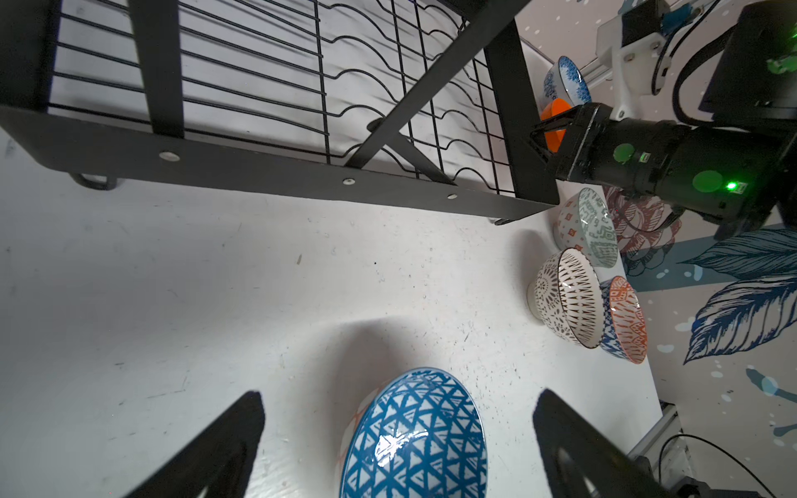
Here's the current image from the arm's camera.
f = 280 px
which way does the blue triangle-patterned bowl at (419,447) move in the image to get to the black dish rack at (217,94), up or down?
up
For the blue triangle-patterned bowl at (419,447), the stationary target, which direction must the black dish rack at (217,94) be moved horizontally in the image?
right
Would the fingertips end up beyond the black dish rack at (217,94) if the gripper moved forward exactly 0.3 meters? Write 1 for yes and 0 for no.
1
